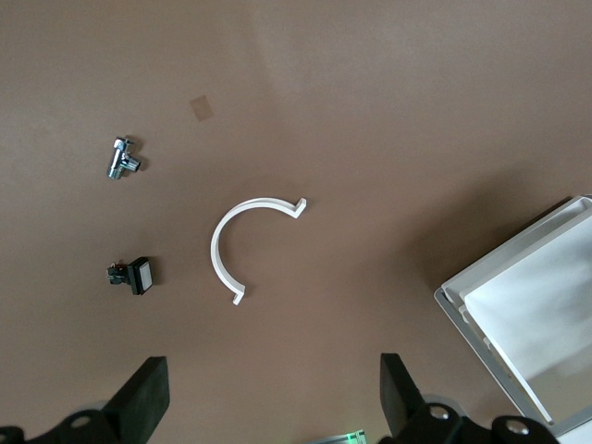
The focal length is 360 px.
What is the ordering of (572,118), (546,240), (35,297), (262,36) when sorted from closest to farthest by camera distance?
(546,240) → (262,36) → (572,118) → (35,297)

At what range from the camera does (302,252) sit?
0.563m

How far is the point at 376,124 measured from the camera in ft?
1.651

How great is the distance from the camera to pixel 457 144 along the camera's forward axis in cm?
51.6

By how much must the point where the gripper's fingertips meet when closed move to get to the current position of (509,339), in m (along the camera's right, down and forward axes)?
(0.274, 0.080, 0.280)

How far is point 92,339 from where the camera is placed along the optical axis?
1.960 ft

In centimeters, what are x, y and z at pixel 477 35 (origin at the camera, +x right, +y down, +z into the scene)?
(23.7, -25.3, 47.1)

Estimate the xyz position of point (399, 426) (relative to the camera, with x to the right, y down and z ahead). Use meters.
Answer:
(0.033, 0.067, 0.119)

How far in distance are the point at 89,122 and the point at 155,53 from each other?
13.3 centimetres

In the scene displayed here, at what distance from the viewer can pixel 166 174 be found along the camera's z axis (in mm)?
514

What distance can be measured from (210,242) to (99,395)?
0.365 metres

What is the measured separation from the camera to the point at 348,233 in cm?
55.4

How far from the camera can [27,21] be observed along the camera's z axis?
445mm

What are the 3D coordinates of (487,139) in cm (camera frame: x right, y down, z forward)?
(27.2, -12.6, 51.6)

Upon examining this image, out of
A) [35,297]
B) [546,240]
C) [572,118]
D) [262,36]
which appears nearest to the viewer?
[546,240]

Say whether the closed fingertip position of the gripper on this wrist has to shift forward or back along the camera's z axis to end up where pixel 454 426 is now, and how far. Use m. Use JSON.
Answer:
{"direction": "back", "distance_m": 0.067}

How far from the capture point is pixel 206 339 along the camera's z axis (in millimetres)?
606

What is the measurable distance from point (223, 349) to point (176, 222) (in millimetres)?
236

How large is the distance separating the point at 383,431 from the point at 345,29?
0.703 metres

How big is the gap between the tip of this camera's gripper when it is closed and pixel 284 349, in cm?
48.0

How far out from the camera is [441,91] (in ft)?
1.613

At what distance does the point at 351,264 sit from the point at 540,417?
0.297m

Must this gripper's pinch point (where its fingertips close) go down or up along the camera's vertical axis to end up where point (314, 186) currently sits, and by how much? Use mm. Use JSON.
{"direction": "up", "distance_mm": 121}

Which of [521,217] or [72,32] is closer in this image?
[72,32]

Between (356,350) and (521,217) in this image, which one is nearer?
(521,217)

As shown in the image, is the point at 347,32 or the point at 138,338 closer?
the point at 347,32

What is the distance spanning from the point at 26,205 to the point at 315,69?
1.510 feet
